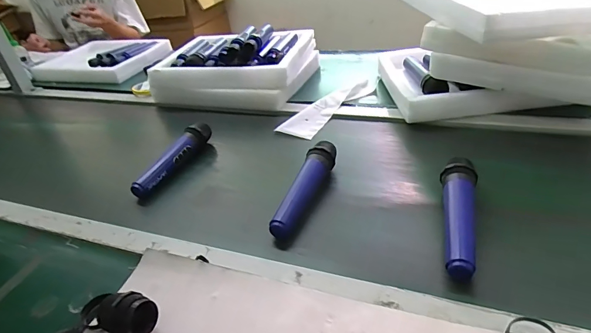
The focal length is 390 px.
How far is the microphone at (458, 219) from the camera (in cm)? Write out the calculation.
Edge pixels: (458, 157), (458, 282)
True span across the line of sight ≈ 16.2 cm
Span in the image = 282 - 157 = 125 px
Depth = focal length · true span / span in the image = 390 · 16.2 / 125 = 50.5 cm
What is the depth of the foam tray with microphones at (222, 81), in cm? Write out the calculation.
Edge pixels: (148, 78), (318, 67)
True span across the line of sight ≈ 44.0 cm
Span in the image = √((318 - 148)² + (78 - 67)²) = 170 px
Depth = focal length · true span / span in the image = 390 · 44.0 / 170 = 100.9 cm
